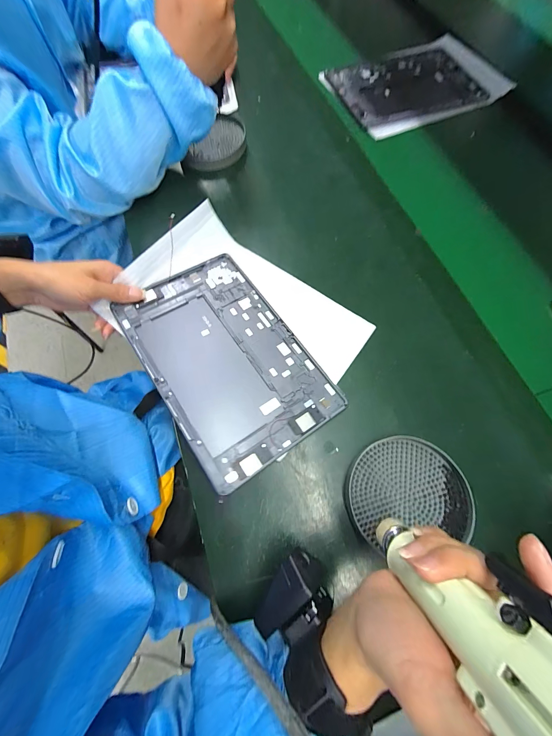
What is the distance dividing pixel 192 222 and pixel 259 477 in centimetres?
32.3

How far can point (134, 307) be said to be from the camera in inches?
13.53

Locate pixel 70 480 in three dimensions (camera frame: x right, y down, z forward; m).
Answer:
(-0.164, 0.089, 0.226)

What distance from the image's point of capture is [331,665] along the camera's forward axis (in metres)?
0.186

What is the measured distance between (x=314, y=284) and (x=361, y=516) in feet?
0.888

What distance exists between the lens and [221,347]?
13.56 inches

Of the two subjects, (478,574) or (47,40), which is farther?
(47,40)

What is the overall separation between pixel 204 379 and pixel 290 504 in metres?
0.159

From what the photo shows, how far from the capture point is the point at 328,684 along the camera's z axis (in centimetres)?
18.5

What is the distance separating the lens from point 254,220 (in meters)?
0.430

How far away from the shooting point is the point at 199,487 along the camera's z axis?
1.015 ft

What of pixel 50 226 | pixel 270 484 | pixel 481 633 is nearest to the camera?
pixel 481 633

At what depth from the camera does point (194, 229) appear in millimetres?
377

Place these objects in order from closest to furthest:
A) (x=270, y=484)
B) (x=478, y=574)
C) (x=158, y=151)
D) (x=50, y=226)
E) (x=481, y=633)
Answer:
(x=481, y=633), (x=478, y=574), (x=270, y=484), (x=158, y=151), (x=50, y=226)

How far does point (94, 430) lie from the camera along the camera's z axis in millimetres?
341

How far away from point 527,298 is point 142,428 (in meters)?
0.531

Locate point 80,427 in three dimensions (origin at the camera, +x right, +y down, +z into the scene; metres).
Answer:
(-0.229, 0.069, 0.332)

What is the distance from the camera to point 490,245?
42.7 cm

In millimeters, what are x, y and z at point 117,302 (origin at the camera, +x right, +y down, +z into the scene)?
(-189, -78, 338)

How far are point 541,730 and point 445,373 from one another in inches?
11.72

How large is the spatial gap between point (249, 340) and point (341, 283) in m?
0.143

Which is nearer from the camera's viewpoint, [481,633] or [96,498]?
[481,633]
